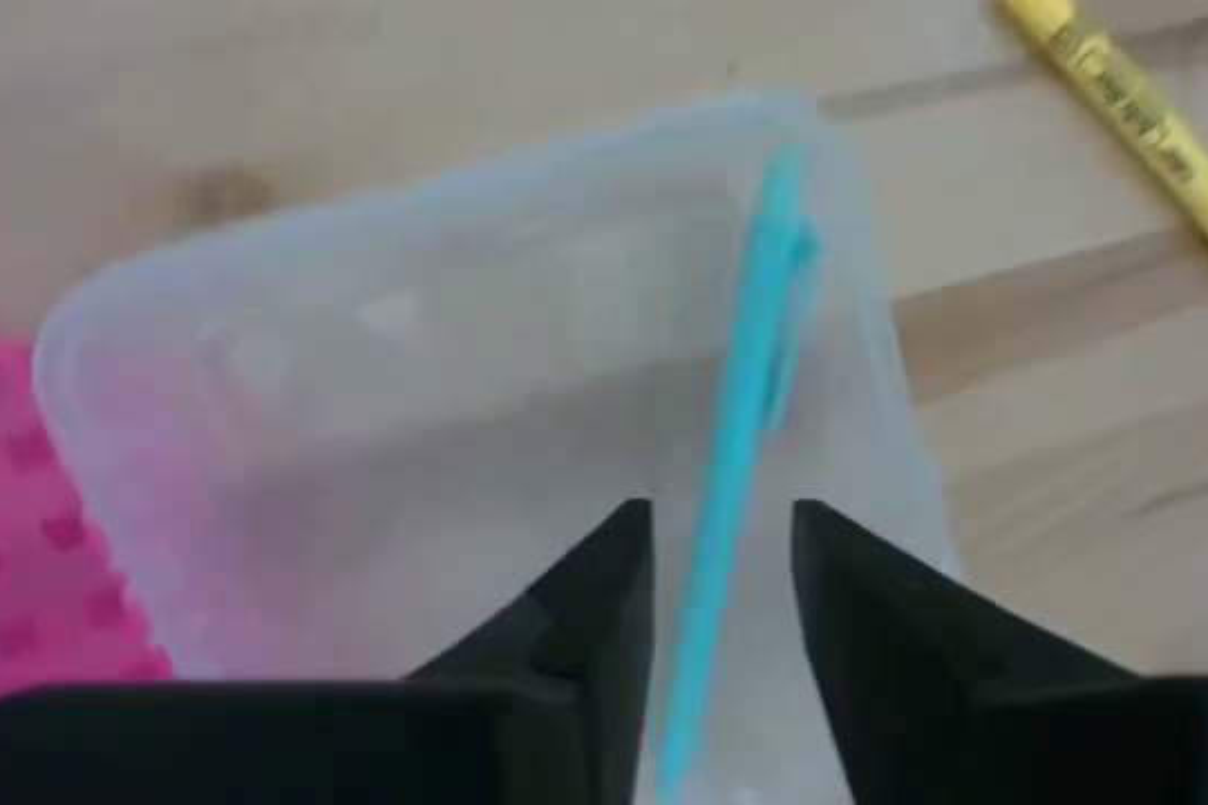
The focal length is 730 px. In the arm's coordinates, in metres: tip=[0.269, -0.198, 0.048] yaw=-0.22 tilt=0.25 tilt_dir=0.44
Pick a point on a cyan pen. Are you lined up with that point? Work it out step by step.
Cyan pen: pixel (750, 356)
Where the gripper would land: (659, 448)
Error right in the image: about 0.020 m
Error up in the image: about 0.021 m
Image right, in the arm's axes = (cos(yaw), sin(yaw)) = (cos(-0.22), sin(-0.22)) = (0.976, -0.218)
Image up, in the arm's axes = (-sin(yaw), cos(yaw)) = (0.218, 0.976)
Move = error right * image right + error up * image up = 0.020 * (0.976, -0.218) + 0.021 * (0.218, 0.976) = (0.024, 0.016) m
Goal = tip + move = (0.269, -0.198) + (0.024, 0.016) = (0.293, -0.182) m
Distance to move = sqrt(0.024^2 + 0.016^2) = 0.029 m
Lined up (within 0.02 m)? 0.029 >= 0.02, so no
